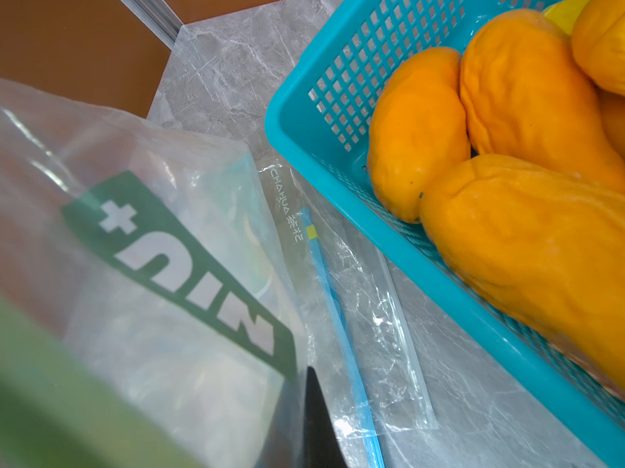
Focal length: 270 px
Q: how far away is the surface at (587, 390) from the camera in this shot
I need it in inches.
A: 4.7 inches
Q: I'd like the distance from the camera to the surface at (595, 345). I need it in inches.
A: 4.8 inches
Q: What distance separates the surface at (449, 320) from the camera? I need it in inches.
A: 8.8 inches
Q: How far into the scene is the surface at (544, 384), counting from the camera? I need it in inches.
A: 4.5 inches
